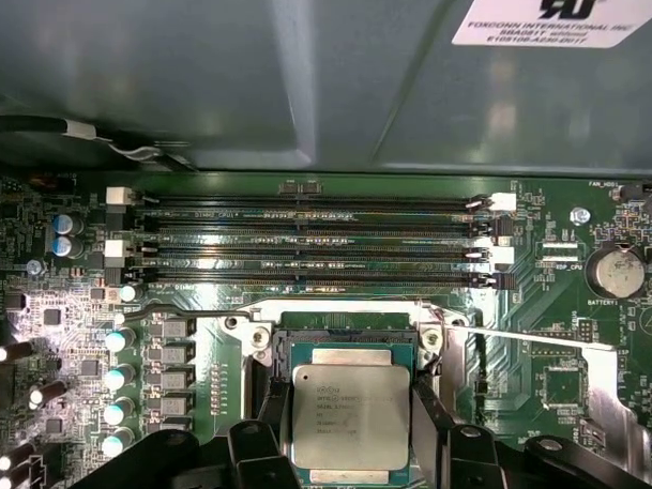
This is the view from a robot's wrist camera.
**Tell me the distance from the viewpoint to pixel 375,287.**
roughly 6.9 in

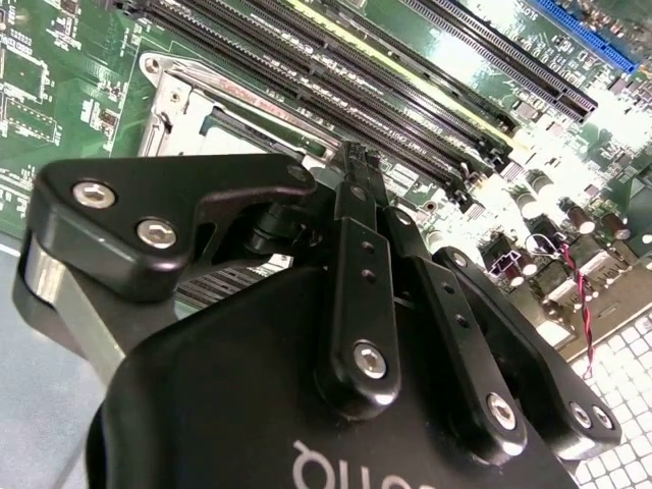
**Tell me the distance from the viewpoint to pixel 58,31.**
roughly 5.9 in

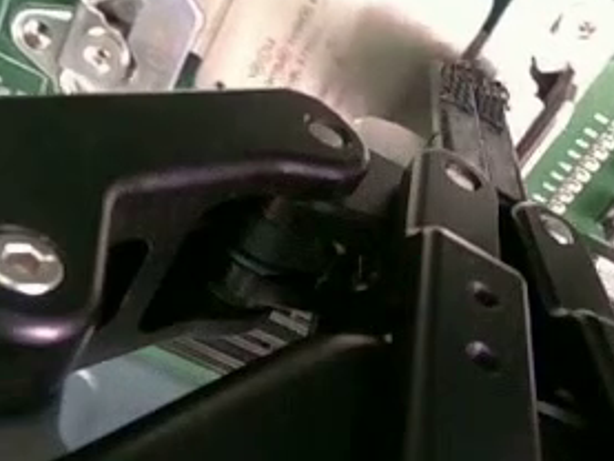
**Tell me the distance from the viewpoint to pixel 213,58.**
roughly 6.2 in

